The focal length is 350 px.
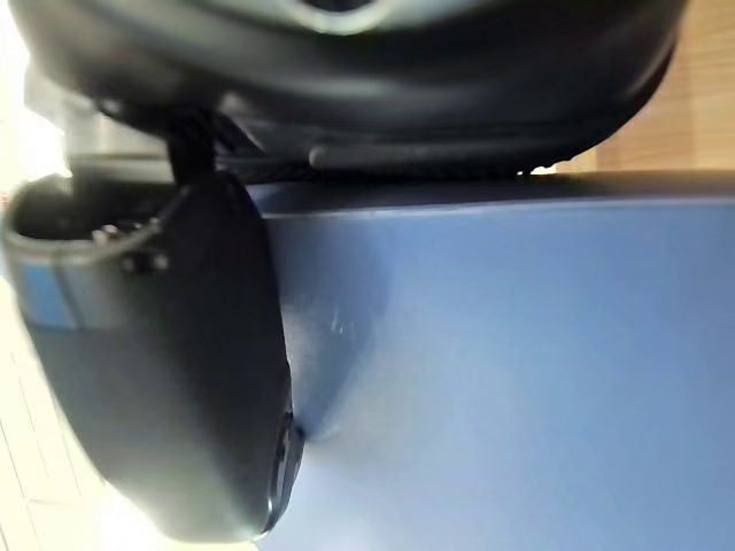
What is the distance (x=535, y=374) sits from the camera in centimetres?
7.0

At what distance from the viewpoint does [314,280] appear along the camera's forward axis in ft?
0.234

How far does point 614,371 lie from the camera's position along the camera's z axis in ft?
0.222

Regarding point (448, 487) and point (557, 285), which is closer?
point (557, 285)

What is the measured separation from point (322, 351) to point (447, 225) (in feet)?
0.122

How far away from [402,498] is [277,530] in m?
0.050

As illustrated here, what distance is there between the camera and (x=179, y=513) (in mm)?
64

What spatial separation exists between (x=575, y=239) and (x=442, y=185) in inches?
1.03

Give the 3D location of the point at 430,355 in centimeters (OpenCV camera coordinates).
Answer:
(1.2, 1.6, 7.2)

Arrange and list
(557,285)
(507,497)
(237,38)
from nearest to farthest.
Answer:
(237,38), (557,285), (507,497)

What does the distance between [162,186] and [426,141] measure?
0.145ft

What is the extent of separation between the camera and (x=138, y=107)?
0.048 metres

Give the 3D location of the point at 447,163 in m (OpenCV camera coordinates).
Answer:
(0.015, -0.023, 0.070)

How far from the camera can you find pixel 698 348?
0.217ft

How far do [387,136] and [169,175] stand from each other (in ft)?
0.119

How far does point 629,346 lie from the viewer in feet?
0.217

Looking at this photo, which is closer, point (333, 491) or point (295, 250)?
point (295, 250)

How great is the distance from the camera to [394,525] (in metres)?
0.092

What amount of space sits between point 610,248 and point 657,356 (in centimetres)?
2.5

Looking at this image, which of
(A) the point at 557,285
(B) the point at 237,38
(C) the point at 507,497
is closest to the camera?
(B) the point at 237,38

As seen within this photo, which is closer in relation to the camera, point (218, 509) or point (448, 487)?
point (218, 509)

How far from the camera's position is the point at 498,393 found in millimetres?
73

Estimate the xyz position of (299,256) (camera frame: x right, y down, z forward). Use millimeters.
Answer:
(-15, -4, 71)
